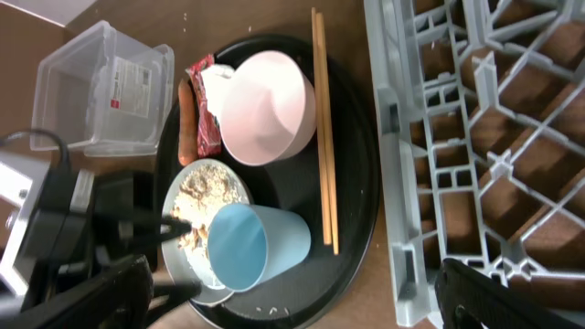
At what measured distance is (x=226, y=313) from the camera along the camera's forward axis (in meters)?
0.375

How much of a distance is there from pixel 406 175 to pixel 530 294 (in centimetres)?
13.2

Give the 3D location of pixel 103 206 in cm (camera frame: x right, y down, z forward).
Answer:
(-15.6, 3.6, 24.7)

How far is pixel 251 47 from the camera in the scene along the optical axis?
37.5 cm

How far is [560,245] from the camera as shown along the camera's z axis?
200 millimetres

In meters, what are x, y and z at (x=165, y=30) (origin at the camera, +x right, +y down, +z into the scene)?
(-0.226, -0.243, 0.539)

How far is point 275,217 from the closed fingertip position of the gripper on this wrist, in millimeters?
179

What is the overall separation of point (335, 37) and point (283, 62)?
71 mm

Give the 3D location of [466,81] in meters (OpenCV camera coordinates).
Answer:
(0.138, -0.064, 0.230)

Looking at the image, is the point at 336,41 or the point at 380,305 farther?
the point at 336,41

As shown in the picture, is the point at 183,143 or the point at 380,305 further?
the point at 183,143

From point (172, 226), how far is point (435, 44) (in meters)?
0.288

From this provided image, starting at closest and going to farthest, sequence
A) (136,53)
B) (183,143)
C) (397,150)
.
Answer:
(397,150) < (183,143) < (136,53)

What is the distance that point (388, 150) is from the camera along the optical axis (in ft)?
0.580

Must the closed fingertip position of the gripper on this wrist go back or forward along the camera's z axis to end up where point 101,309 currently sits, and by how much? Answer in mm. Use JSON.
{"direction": "back", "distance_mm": 23}

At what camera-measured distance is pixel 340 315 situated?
11.36 inches

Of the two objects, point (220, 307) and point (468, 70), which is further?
point (220, 307)

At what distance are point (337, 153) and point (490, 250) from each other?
153 mm

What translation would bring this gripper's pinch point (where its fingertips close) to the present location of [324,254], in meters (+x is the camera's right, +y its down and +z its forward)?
(0.036, 0.059, 0.210)

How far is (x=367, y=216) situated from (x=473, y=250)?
86mm

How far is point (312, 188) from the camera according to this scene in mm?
321

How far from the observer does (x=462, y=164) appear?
23.1cm

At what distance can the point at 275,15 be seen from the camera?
0.384m

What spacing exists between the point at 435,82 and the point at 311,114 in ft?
0.366

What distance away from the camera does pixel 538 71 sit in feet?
0.692

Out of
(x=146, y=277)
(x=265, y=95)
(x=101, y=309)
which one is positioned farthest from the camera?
(x=265, y=95)

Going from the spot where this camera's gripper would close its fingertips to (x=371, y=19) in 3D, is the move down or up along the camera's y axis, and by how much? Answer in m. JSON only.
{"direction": "up", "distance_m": 0.127}
